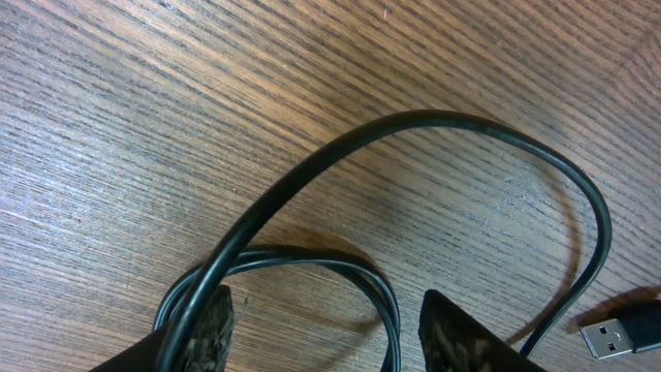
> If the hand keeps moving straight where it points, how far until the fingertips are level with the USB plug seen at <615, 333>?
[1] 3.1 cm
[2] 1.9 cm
2
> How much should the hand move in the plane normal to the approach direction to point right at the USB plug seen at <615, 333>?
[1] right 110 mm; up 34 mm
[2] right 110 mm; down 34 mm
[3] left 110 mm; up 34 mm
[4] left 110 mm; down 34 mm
2
